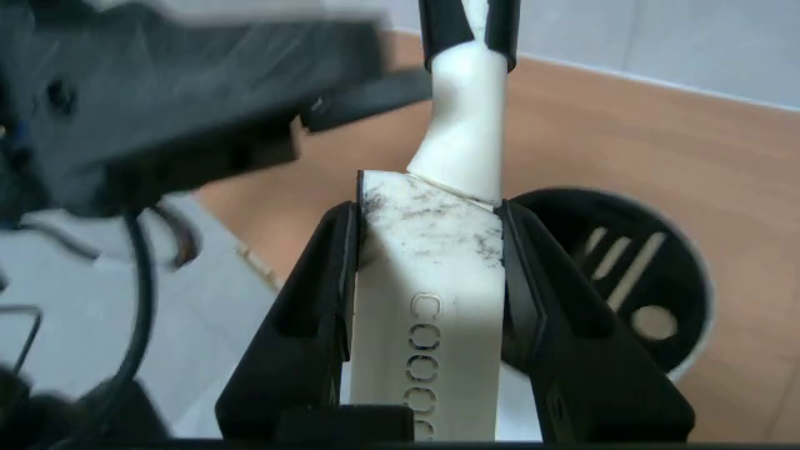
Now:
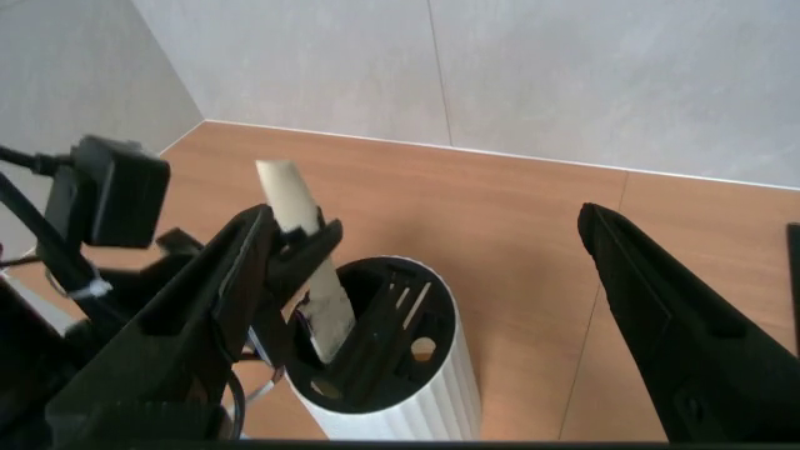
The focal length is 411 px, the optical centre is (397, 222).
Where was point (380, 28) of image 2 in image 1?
out of view
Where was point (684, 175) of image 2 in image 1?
out of view
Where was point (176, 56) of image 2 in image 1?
out of view
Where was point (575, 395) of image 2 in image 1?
[777, 408]
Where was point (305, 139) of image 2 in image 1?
hidden
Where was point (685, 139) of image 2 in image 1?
out of view
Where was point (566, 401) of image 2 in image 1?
[763, 412]
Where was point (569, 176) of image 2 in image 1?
[789, 127]
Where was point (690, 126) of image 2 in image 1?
out of view
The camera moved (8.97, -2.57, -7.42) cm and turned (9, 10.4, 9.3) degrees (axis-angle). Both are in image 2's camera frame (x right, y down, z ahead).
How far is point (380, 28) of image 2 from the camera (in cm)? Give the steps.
In image 1: out of view, so can't triangulate
Estimated depth ≈ 70.1 cm
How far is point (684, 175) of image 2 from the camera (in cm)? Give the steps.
In image 1: out of view, so can't triangulate
Estimated depth ≈ 62.3 cm
